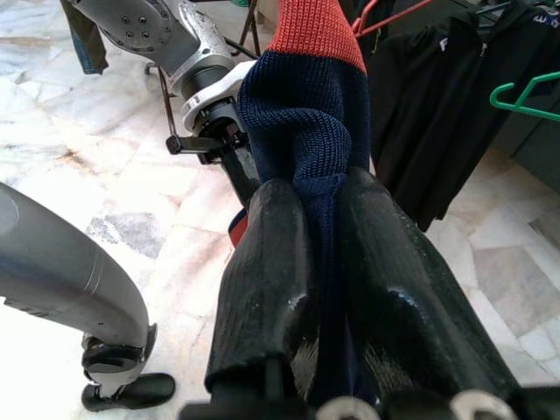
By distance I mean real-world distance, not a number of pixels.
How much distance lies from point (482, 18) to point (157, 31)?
0.56 m

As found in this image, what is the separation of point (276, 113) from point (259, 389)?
59 millimetres

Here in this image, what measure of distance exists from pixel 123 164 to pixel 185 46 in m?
0.93

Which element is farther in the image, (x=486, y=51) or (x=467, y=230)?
(x=467, y=230)

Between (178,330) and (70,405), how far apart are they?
24.9cm

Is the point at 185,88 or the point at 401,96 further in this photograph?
the point at 401,96

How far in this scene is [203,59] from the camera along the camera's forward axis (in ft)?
0.90

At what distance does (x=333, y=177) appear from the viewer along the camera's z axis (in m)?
0.08

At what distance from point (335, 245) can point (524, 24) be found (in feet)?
2.21

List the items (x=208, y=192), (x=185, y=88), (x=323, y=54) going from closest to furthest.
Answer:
(x=323, y=54), (x=185, y=88), (x=208, y=192)

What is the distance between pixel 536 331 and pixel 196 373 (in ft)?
2.84

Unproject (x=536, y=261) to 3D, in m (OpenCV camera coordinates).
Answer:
(0.748, 0.168, 1.030)

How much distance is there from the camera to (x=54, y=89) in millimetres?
1305

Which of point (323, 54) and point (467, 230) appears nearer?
point (323, 54)

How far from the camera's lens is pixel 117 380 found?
51.0 cm

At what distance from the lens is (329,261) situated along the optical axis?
0.07 m

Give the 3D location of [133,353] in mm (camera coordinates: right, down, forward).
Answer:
(-201, 199, 462)

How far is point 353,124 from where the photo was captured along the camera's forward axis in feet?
0.31

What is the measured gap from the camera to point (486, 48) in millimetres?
586

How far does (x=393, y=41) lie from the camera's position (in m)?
0.60

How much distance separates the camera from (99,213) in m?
0.99

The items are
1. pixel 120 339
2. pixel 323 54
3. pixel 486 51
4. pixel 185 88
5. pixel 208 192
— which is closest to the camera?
pixel 323 54

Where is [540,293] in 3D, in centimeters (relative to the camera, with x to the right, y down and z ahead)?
(71.3, 24.8, 96.9)
